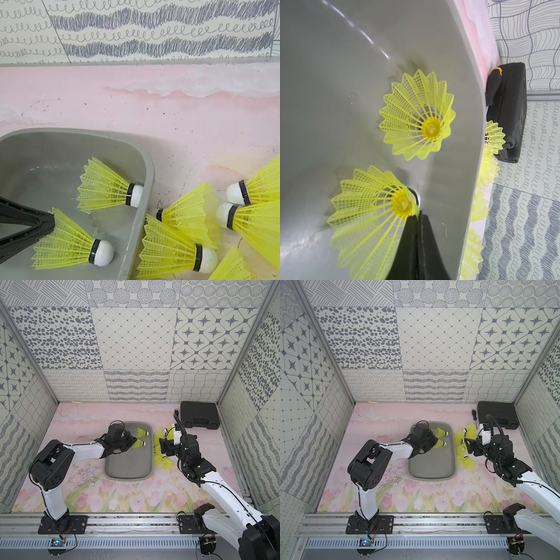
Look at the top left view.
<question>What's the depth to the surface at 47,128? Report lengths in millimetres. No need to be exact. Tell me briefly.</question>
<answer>Close to 380 mm.</answer>
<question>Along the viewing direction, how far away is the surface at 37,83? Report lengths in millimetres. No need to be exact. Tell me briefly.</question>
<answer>Approximately 588 mm.</answer>
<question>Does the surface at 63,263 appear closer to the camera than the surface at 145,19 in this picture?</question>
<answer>yep</answer>
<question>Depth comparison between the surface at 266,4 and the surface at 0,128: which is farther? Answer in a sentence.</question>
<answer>The surface at 0,128, it's more distant.</answer>
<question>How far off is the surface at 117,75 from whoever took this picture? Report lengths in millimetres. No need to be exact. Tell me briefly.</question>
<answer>Approximately 535 mm.</answer>
